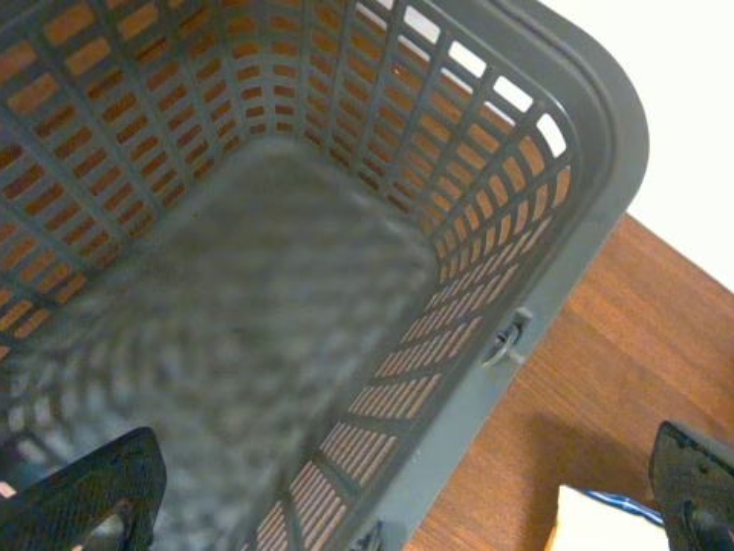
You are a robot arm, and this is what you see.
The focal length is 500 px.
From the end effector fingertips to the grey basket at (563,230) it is 17 cm.
